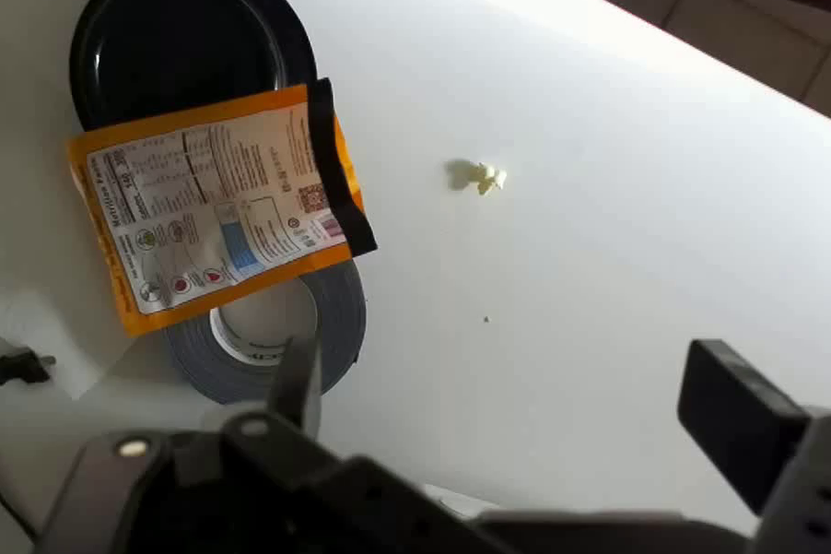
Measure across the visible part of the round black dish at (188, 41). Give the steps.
Physical size: about 15.5 cm
Edges: (70, 52), (288, 5)
Size in pixels = sqrt((288 - 70)^2 + (52 - 5)^2) = 223 px
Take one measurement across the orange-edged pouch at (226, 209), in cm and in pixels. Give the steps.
Physical size: about 13.0 cm
Edges: (195, 109), (251, 291)
Size in pixels = sqrt((251 - 195)^2 + (291 - 109)^2) = 190 px
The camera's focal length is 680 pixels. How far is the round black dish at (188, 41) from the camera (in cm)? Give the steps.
Depth = focal length * physical size / size in pixels = 680 * 15.5 / 223 = 47.3 cm
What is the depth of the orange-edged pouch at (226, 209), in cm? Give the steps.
Depth = focal length * physical size / size in pixels = 680 * 13.0 / 190 = 46.5 cm
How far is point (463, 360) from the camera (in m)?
0.575
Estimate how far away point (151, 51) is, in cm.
45.9
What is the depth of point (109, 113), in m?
0.464
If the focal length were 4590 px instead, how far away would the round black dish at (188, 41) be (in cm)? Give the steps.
Depth = focal length * physical size / size in pixels = 4590 * 15.5 / 223 = 319.0 cm
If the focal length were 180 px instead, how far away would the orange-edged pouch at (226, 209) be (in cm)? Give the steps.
Depth = focal length * physical size / size in pixels = 180 * 13.0 / 190 = 12.3 cm
